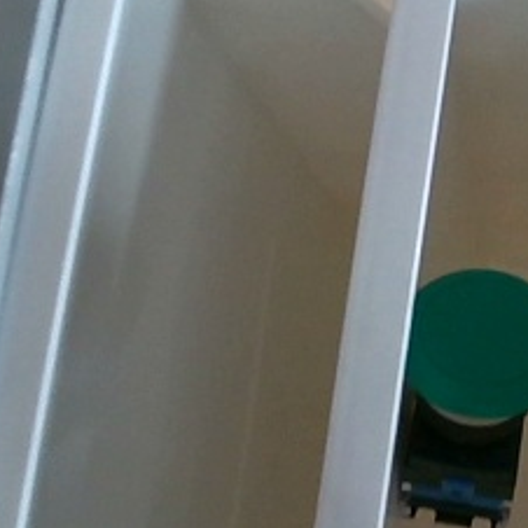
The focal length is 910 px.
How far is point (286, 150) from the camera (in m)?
0.300
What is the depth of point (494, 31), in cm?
22.0
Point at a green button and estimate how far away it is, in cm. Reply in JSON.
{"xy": [491, 349], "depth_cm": 20.3}
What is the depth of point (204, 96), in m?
0.230
